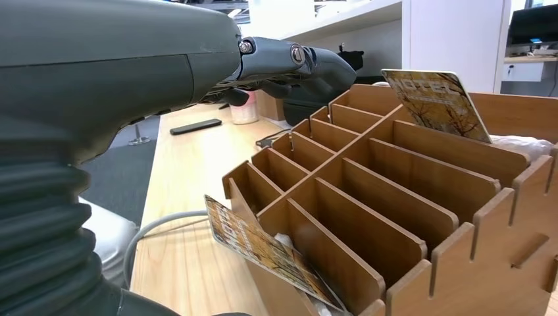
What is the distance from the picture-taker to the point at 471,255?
123 millimetres

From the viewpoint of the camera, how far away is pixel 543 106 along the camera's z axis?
0.152 metres

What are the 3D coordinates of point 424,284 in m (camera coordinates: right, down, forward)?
(0.059, 0.051, 0.115)

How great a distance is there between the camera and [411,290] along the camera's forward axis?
0.113m

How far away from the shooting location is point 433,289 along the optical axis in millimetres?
119

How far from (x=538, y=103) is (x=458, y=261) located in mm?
104

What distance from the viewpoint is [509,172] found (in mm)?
139

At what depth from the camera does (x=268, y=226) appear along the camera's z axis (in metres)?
0.195

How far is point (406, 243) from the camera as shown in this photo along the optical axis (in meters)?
0.129

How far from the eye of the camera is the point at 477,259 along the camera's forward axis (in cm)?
12.5

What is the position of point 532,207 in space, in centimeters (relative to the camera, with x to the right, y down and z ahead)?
(11.7, 2.2, 13.0)

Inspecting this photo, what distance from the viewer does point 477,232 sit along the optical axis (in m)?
0.119

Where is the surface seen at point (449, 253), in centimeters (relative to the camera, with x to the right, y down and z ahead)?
(6.9, 3.8, 11.6)
